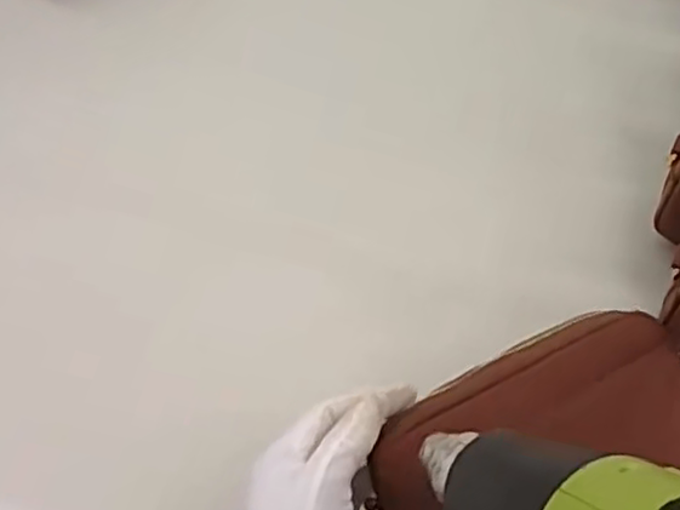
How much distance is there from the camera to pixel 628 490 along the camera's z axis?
24.6 centimetres

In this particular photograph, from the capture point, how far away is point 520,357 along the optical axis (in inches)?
17.83

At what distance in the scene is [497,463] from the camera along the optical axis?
320 mm

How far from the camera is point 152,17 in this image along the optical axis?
2.308 feet

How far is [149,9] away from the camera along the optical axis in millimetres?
705

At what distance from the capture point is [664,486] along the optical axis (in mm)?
242
